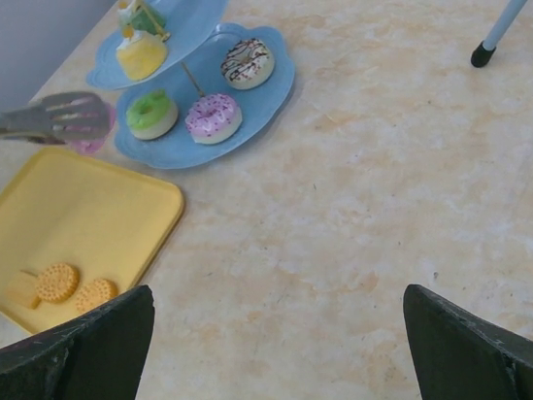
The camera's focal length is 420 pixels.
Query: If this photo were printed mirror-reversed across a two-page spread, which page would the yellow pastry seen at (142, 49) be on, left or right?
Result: Right.
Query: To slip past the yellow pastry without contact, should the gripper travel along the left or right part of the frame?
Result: Right.
